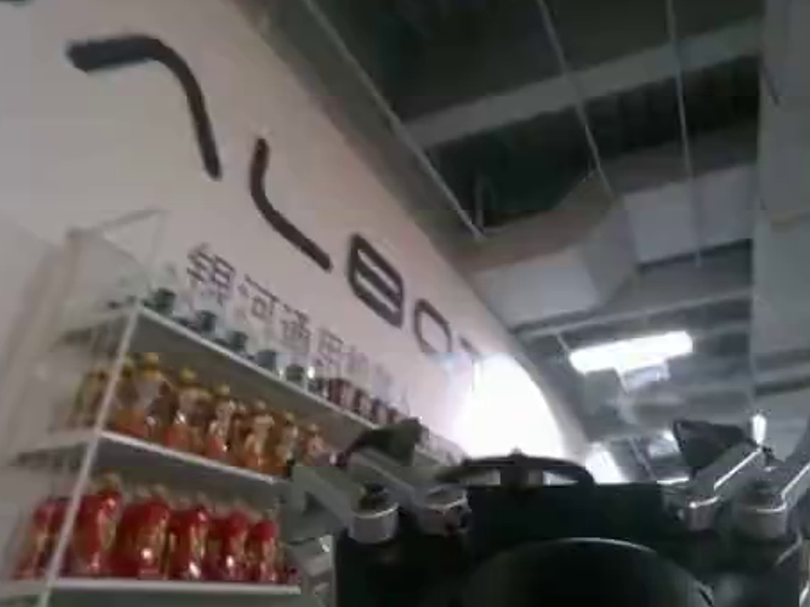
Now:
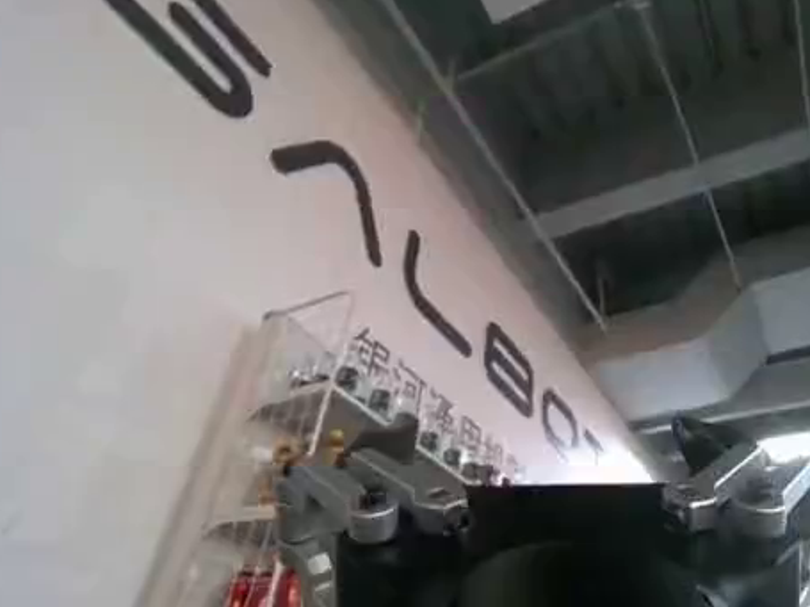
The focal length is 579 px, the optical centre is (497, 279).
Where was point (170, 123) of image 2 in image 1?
out of view
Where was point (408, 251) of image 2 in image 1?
[254, 161]
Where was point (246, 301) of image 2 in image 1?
[48, 215]
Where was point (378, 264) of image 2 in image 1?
[216, 175]
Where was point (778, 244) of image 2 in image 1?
[648, 158]
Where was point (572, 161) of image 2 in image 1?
[445, 67]
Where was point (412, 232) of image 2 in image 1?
[259, 140]
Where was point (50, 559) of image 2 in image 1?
out of view
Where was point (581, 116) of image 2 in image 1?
[454, 18]
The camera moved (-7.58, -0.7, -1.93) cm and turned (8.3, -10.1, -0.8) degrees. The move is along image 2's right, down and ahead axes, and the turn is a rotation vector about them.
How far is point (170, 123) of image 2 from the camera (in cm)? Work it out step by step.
In image 1: out of view, so can't triangulate
Estimated depth ≈ 79.0 cm
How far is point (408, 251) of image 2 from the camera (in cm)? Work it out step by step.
In image 1: (254, 161)
Lens distortion: small
Corrected for the turn = (254, 161) rotated by (-8.3, 10.1, 0.8) degrees = (371, 248)
Shift in x = 371 − 408 = -37 px
Pixels from centre = 371 − 497 = -126 px
Depth = (focal length × move right − pixels from centre × move ahead) / shift = (579 × (-7.58) − (-126) × (-1.93)) / (-37) = (-4388.82 − 243.18) / (-37) = -4632 / (-37) = 125.2 cm
